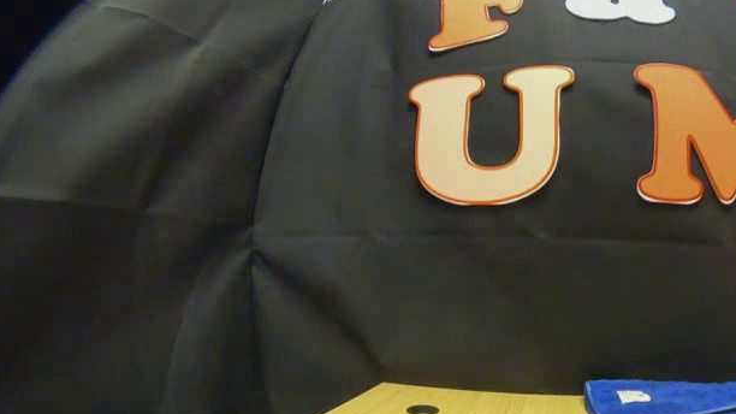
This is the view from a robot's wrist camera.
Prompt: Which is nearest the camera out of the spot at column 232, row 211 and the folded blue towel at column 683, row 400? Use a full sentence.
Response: Of the two, the spot at column 232, row 211 and the folded blue towel at column 683, row 400, the one nearest the camera is the folded blue towel at column 683, row 400.

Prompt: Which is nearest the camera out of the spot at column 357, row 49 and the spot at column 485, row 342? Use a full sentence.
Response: Of the two, the spot at column 357, row 49 and the spot at column 485, row 342, the one nearest the camera is the spot at column 485, row 342.

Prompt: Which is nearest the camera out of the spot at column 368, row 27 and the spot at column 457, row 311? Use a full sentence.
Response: Of the two, the spot at column 368, row 27 and the spot at column 457, row 311, the one nearest the camera is the spot at column 457, row 311.

